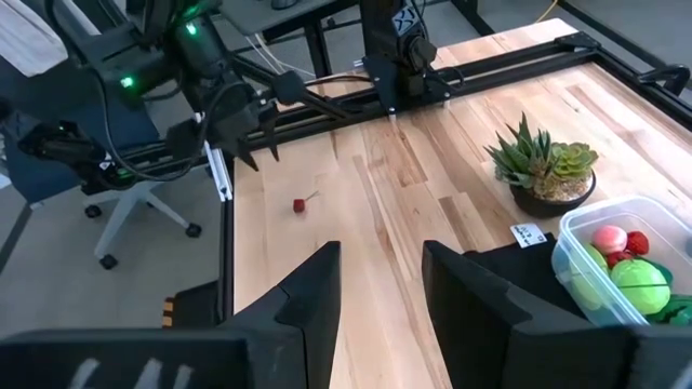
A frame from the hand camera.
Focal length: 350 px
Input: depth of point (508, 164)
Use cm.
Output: About 44.2 cm
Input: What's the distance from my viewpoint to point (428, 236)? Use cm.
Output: About 49.0 cm
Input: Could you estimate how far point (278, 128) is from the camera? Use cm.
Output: About 67.9 cm
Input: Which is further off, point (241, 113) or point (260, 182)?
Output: Point (260, 182)
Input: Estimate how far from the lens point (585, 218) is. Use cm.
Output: About 38.5 cm
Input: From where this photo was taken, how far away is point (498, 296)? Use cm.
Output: About 6.8 cm
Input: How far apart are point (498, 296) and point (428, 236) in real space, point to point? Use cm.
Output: About 43.1 cm
